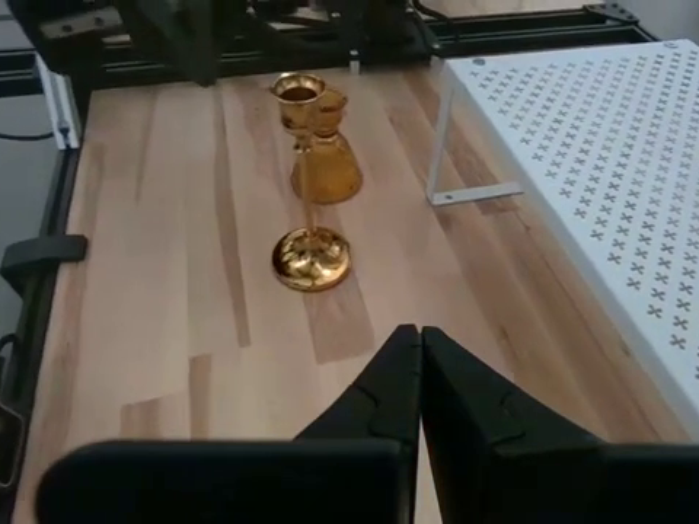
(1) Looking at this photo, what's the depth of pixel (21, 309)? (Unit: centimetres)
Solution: 36.7
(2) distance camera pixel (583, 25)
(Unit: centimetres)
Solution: 68.0
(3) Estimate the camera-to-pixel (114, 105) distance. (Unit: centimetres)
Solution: 54.2
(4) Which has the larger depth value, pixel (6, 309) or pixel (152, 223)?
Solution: pixel (152, 223)
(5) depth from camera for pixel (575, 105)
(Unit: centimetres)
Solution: 30.6
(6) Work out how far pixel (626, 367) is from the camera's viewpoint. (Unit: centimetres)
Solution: 33.4
